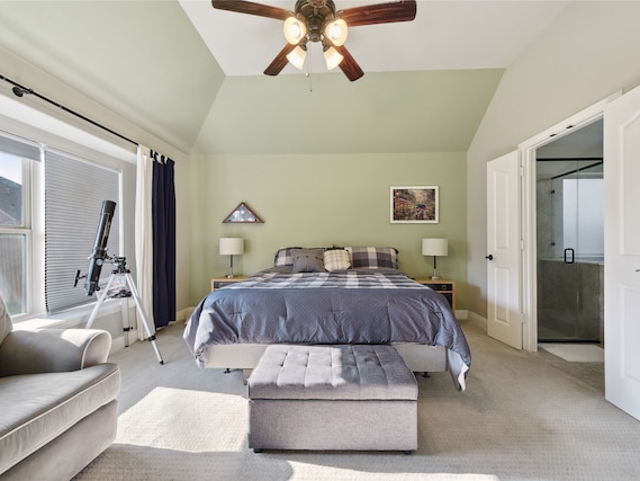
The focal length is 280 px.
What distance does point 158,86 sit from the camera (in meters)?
2.77

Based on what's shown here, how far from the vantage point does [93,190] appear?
115 inches

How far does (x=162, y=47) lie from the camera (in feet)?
8.15

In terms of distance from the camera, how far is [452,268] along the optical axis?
4043 mm

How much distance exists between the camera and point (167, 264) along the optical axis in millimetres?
3554

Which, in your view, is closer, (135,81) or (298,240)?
(135,81)

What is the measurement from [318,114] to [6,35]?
272 centimetres

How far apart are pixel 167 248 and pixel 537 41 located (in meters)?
4.55

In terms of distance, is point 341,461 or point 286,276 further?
point 286,276

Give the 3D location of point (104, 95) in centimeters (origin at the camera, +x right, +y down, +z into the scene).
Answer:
(-193, -130, 250)

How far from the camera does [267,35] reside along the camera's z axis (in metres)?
2.63

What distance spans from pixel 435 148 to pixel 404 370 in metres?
3.43

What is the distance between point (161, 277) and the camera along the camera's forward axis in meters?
3.35

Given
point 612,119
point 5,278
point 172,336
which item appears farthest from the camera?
point 172,336

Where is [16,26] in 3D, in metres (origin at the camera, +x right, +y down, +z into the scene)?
(-1.91, -1.34, 1.77)

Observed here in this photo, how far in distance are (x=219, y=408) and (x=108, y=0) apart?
293cm

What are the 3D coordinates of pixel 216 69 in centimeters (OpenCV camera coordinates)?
(-115, -190, 311)

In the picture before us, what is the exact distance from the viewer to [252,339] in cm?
203

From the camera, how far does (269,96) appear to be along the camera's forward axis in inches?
136

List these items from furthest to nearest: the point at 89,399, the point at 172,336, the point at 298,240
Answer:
the point at 298,240, the point at 172,336, the point at 89,399

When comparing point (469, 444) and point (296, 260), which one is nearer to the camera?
point (469, 444)

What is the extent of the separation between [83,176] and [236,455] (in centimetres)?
295

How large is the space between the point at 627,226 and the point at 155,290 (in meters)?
4.23
